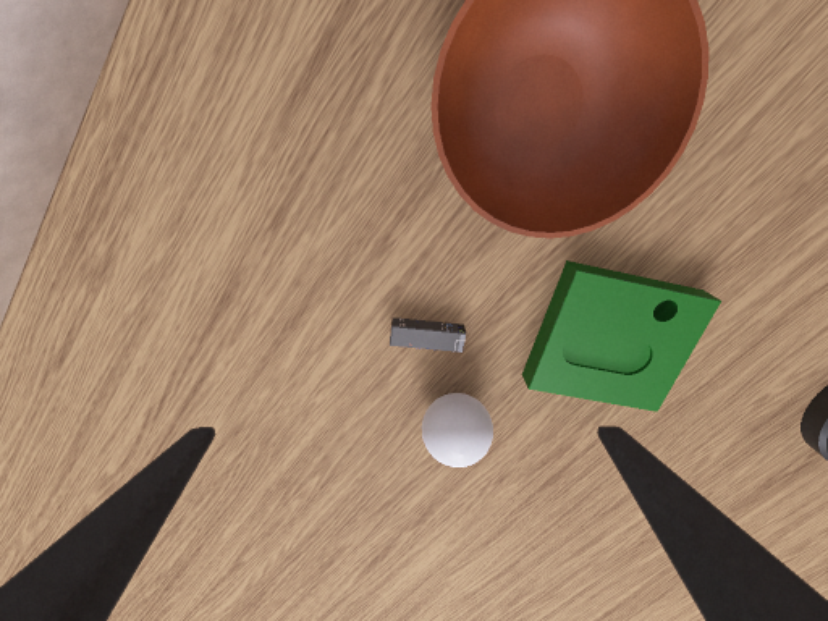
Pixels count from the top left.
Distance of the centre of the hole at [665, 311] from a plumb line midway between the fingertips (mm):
175
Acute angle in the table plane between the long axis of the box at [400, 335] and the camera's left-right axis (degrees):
7
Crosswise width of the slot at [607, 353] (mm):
27
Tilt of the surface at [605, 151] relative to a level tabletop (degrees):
47
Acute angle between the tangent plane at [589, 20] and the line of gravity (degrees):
46
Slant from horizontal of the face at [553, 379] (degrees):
0
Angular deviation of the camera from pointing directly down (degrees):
25
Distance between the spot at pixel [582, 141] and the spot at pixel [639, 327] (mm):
127
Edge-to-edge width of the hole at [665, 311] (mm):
16
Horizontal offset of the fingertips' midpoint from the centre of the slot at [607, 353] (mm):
155
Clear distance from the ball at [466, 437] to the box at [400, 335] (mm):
33
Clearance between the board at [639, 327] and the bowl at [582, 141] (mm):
41
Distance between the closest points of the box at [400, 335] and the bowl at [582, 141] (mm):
86
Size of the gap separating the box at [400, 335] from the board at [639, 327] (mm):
53
